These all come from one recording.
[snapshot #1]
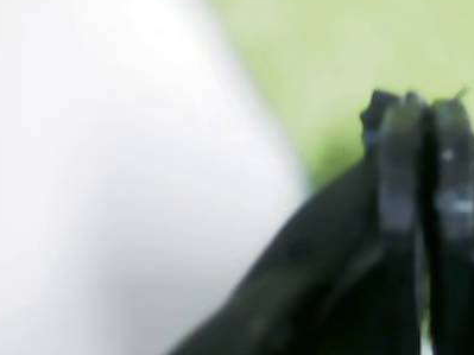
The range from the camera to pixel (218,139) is 7.4 inches.
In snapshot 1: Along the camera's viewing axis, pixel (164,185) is 7.4 inches out.
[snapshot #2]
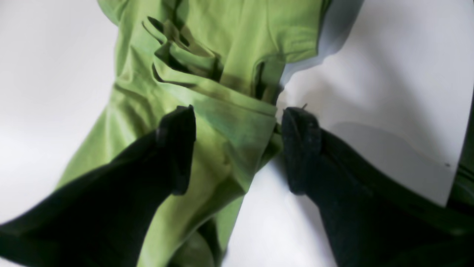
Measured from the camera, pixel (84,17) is 9.8 inches away.
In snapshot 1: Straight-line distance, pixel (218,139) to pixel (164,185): 0.7 inches.
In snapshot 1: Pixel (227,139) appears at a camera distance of 7.4 inches.
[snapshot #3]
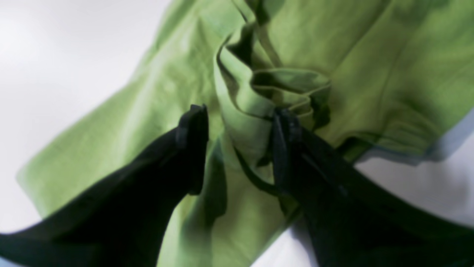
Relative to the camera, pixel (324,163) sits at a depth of 2.7 inches.
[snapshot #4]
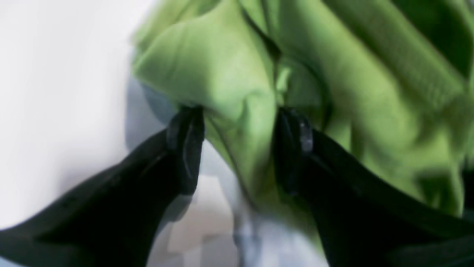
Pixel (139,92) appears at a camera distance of 4.5 inches.
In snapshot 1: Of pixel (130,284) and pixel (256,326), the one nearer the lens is pixel (256,326).
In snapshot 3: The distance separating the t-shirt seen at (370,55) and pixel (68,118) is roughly 9.9 inches.
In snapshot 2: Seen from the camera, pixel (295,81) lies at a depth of 6.7 inches.
